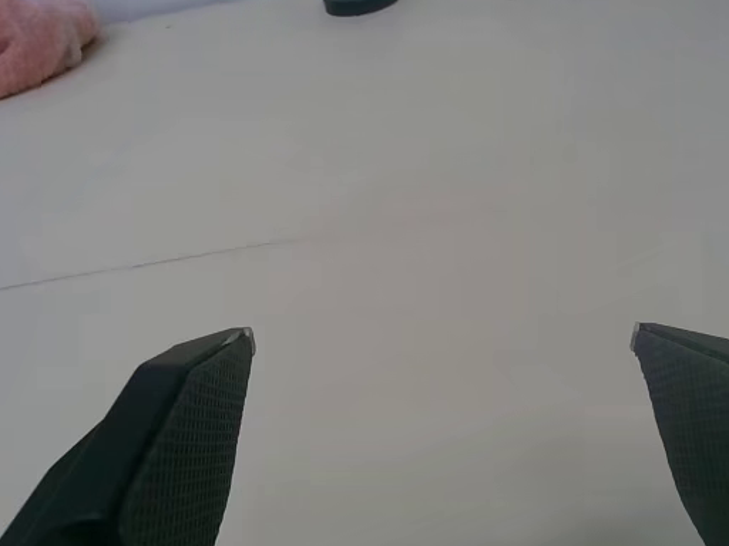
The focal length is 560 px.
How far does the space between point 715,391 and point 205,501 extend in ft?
0.236

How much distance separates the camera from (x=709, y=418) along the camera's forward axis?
75 millimetres

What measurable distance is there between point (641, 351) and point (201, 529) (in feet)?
0.253

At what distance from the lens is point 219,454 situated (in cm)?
8.4

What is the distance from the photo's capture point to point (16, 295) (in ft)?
0.945

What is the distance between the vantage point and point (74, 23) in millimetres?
526

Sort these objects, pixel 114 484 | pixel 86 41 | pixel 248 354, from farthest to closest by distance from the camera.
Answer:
pixel 86 41, pixel 248 354, pixel 114 484

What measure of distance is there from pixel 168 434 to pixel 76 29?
567 millimetres

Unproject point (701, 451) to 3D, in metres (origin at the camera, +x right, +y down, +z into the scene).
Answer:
(0.049, 0.026, 0.077)

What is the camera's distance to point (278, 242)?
26.6 cm

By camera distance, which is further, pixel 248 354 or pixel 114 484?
pixel 248 354

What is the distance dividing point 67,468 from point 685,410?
8.4cm

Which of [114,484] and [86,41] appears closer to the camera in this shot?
[114,484]

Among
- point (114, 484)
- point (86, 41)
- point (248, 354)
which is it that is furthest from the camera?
point (86, 41)

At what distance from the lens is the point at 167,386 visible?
7.3 cm

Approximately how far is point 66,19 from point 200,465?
1.852 ft

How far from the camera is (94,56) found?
1.815 ft

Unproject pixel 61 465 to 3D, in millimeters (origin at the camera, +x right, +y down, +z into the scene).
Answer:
(-34, 22, 64)

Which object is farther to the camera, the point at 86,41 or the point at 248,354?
the point at 86,41

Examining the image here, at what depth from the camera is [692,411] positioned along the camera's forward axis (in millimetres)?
79

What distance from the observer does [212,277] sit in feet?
0.846

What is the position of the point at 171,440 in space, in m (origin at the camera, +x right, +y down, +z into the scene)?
(-0.023, 0.020, 0.068)

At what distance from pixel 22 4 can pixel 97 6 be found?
8.8 centimetres
